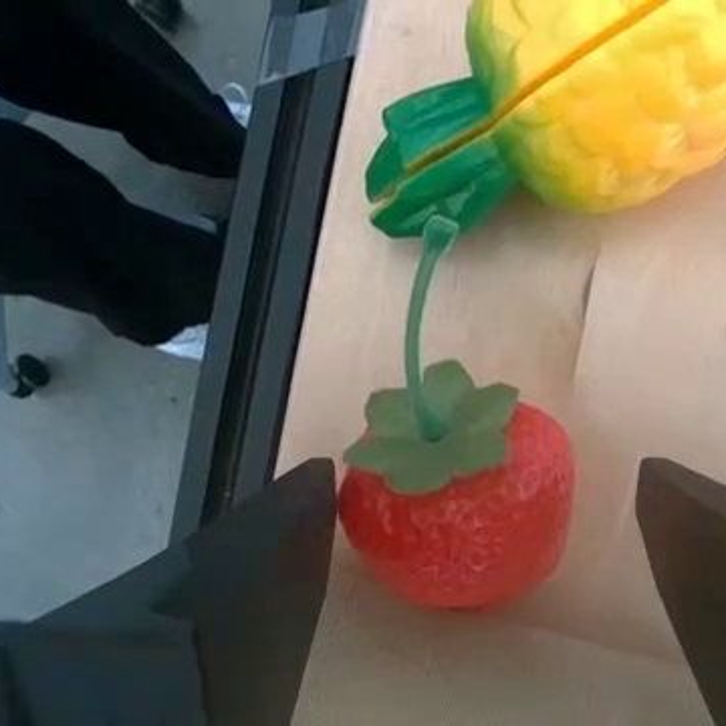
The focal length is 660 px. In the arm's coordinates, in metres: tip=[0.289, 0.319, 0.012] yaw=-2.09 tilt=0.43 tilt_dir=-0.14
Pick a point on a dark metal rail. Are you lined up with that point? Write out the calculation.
Dark metal rail: at (269, 240)
Where the gripper would land: (495, 479)
Error right in the picture ≈ -0.050 m
Error up in the picture ≈ 0.047 m
Picture right, in the arm's axes = (cos(yaw), sin(yaw)) = (cos(-2.09), sin(-2.09)) = (-0.496, -0.868)
Picture up, in the arm's axes = (-sin(yaw), cos(yaw)) = (0.868, -0.496)
Move = error right × picture right + error up × picture up = -0.050 × (-0.496, -0.868) + 0.047 × (0.868, -0.496) = (0.066, 0.020) m
New position = tip + move = (0.289, 0.319) + (0.066, 0.020) = (0.355, 0.339) m
Distance to move = √(0.066² + 0.020²) = 0.069 m
Lined up (within 0.02 m)? 0.069 ≥ 0.02, so no
